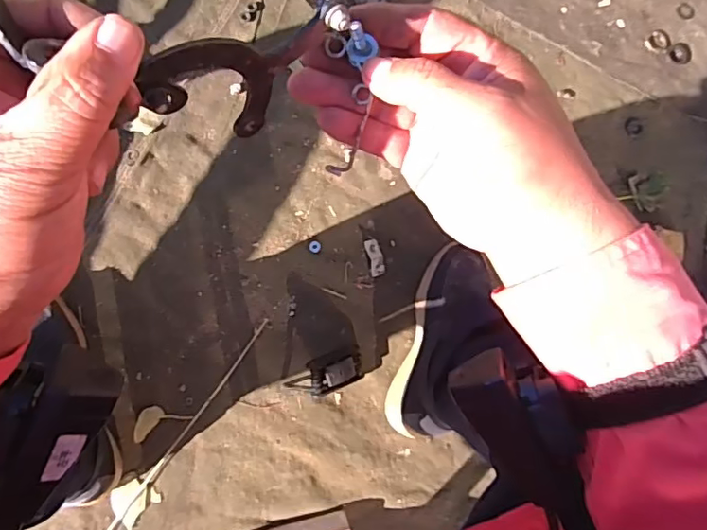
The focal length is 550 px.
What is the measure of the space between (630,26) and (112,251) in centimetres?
87.6

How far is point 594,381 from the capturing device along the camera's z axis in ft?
0.86

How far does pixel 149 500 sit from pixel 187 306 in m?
0.25

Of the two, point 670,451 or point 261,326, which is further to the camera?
point 261,326

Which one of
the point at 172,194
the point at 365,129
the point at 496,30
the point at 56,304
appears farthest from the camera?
the point at 496,30

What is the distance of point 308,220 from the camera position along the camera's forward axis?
0.77 metres

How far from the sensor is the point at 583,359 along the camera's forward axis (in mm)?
266

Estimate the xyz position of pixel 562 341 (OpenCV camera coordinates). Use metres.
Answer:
(0.095, 0.034, 0.272)

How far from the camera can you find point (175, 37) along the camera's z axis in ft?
2.40

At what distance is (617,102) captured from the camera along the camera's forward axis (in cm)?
89.0

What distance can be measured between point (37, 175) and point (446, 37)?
0.629 feet

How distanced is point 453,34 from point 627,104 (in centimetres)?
74.9

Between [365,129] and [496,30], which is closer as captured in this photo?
[365,129]

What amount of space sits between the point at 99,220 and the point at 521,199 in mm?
608

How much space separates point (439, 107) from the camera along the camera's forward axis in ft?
0.80

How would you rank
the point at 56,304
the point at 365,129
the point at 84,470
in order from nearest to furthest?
the point at 365,129 < the point at 84,470 < the point at 56,304

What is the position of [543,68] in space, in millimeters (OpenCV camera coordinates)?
(293, -310, 868)

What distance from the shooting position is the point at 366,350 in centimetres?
78.0

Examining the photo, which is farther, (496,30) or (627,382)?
(496,30)

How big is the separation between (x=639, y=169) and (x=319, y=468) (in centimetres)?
67.0

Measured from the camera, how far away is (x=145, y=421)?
709mm

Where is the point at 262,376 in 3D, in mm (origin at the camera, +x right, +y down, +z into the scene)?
(-127, 148, 751)

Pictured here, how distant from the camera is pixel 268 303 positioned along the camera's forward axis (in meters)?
0.76
